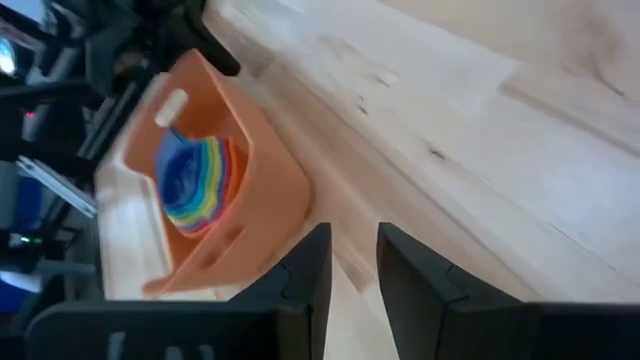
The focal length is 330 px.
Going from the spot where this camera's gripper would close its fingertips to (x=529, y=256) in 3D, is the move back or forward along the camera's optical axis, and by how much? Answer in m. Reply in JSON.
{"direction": "forward", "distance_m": 0.054}

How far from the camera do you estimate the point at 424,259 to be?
7.7 cm

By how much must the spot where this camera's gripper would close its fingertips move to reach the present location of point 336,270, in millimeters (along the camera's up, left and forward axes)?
(-44, 3, 121)

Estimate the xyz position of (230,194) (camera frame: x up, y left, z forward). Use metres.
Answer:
(-0.009, 0.070, 0.239)

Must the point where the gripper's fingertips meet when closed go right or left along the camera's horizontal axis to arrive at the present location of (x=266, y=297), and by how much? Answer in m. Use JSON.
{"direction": "left", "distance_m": 0.021}

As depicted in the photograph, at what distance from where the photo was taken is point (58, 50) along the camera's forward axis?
88.6 cm

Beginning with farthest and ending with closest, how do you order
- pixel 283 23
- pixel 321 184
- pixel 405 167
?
pixel 283 23 > pixel 321 184 > pixel 405 167

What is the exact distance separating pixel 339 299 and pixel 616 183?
6.52 inches

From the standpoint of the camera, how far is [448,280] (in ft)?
0.22

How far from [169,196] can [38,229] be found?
0.61 meters

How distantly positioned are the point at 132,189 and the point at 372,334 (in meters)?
0.45

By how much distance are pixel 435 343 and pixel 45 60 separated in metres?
1.19

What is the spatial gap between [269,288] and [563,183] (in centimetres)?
16.7

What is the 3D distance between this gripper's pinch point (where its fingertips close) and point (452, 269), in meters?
0.04

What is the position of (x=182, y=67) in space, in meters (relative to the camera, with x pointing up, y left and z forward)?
(0.110, 0.136, 0.307)

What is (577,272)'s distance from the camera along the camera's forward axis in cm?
15.0

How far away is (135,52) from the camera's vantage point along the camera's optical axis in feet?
0.94

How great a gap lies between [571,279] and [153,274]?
1.296 feet

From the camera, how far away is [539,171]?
0.565ft

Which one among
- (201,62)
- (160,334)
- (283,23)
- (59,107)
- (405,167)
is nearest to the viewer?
(160,334)

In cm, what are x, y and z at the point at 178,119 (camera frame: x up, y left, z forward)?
(6.5, 15.0, 33.1)

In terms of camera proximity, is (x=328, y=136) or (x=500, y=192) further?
(x=328, y=136)

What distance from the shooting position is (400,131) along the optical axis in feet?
0.76

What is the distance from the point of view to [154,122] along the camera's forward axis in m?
0.32

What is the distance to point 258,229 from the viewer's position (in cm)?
22.7

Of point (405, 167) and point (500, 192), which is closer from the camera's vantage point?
point (500, 192)

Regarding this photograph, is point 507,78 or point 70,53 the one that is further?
point 70,53
